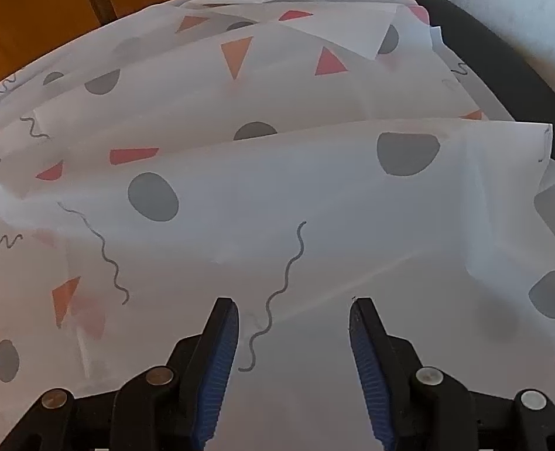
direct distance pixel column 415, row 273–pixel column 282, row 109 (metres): 0.144
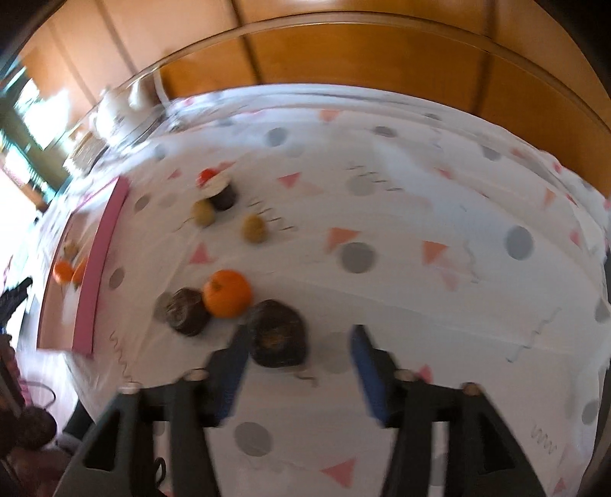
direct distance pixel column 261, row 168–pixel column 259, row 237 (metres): 0.111
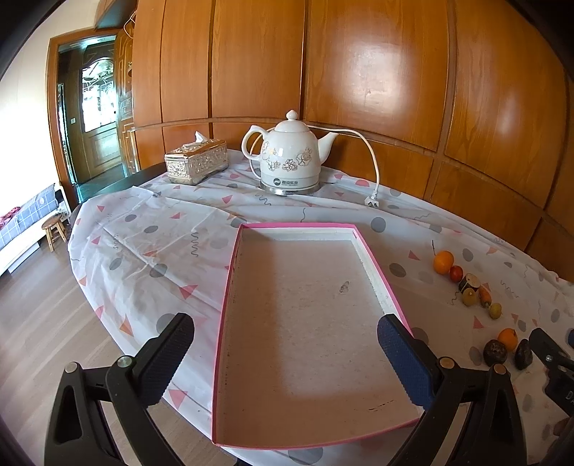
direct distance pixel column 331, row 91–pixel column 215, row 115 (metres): 0.445
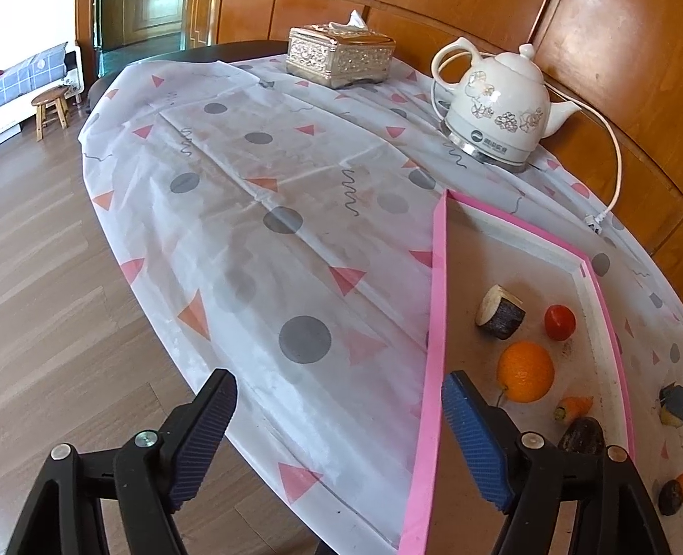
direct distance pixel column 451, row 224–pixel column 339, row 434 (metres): 0.211
